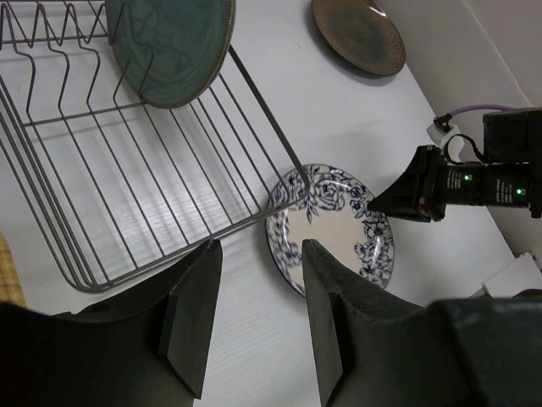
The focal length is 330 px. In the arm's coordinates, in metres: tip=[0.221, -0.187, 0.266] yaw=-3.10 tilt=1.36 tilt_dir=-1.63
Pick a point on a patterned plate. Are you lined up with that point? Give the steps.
Patterned plate: pixel (334, 224)
Going straight down, the gripper lands at: (171, 316)
Gap right in the image ≈ 0.218 m
Gap up in the image ≈ 0.142 m
Image right, in the arm's axes = (cos(yaw), sin(yaw)) = (cos(-3.10), sin(-3.10)) = (-0.999, -0.042)
Image up, in the arm's axes = (-sin(yaw), cos(yaw)) = (0.042, -0.999)
Move = gap right * image right + gap up * image up = 0.218 * (-0.999, -0.042) + 0.142 * (0.042, -0.999) = (-0.212, -0.151) m
Target = tip + move = (0.221, -0.187) + (-0.212, -0.151) = (0.009, -0.338) m
Distance to move = sqrt((-0.212)^2 + (-0.151)^2) = 0.260 m
Lined up (within 0.02 m)? 0.260 >= 0.02, so no
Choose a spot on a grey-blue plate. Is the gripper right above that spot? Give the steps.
Grey-blue plate: pixel (170, 47)
Going straight down, the gripper lands at: (171, 316)
Gap right in the image ≈ -0.053 m
Gap up in the image ≈ 0.269 m
Image right, in the arm's axes = (cos(yaw), sin(yaw)) = (cos(-3.10), sin(-3.10)) = (-0.999, -0.042)
Image up, in the arm's axes = (-sin(yaw), cos(yaw)) = (0.042, -0.999)
Move = gap right * image right + gap up * image up = -0.053 * (-0.999, -0.042) + 0.269 * (0.042, -0.999) = (0.064, -0.267) m
Target = tip + move = (0.221, -0.187) + (0.064, -0.267) = (0.285, -0.454) m
Distance to move = sqrt(0.064^2 + (-0.267)^2) = 0.275 m
Lined up (within 0.02 m)? 0.275 >= 0.02, so no
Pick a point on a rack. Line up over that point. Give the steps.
Rack: pixel (128, 170)
Going straight down, the gripper lands at: (171, 316)
Gap right in the image ≈ -0.073 m
Gap up in the image ≈ 0.164 m
Image right, in the arm's axes = (cos(yaw), sin(yaw)) = (cos(-3.10), sin(-3.10)) = (-0.999, -0.042)
Image up, in the arm's axes = (-sin(yaw), cos(yaw)) = (0.042, -0.999)
Move = gap right * image right + gap up * image up = -0.073 * (-0.999, -0.042) + 0.164 * (0.042, -0.999) = (0.080, -0.161) m
Target = tip + move = (0.221, -0.187) + (0.080, -0.161) = (0.301, -0.348) m
Distance to move = sqrt(0.080^2 + (-0.161)^2) = 0.180 m
Lined up before moving (within 0.02 m)? 0.180 >= 0.02, so no
